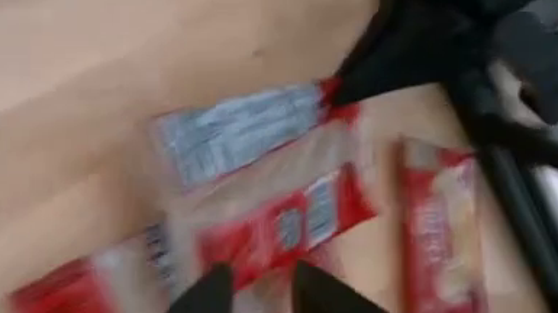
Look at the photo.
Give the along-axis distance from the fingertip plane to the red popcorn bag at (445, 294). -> The red popcorn bag at (445, 294) is 23.9 centimetres ahead.
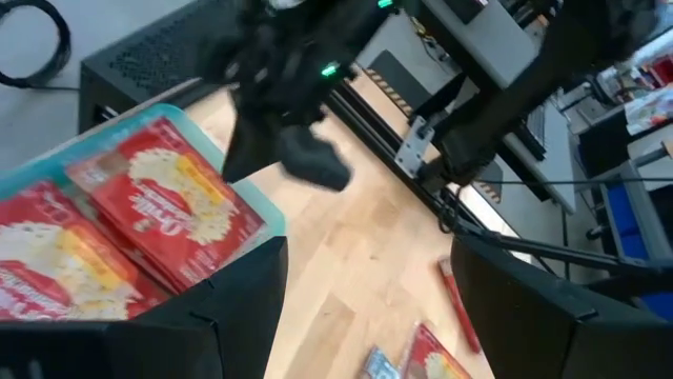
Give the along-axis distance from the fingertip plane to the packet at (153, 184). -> The packet at (153, 184) is 21.4 centimetres ahead.
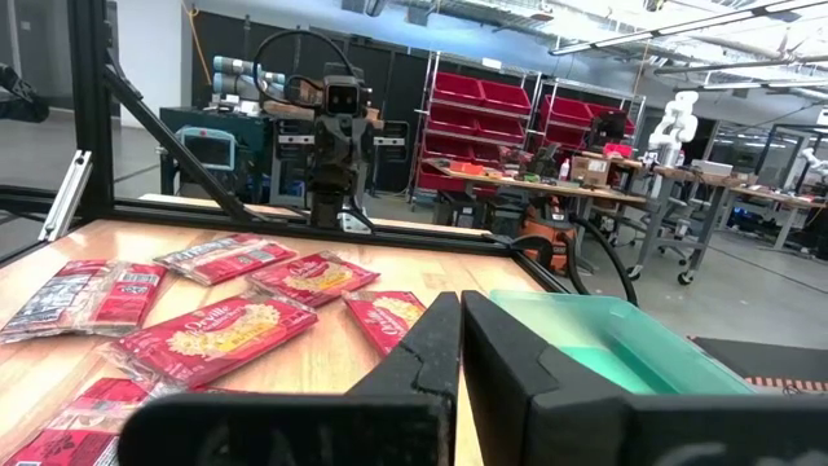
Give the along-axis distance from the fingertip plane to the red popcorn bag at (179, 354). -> The red popcorn bag at (179, 354) is 20.1 centimetres ahead.
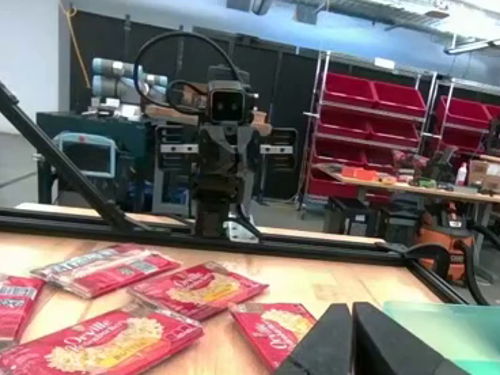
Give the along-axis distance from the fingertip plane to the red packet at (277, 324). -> The red packet at (277, 324) is 33.7 centimetres ahead.
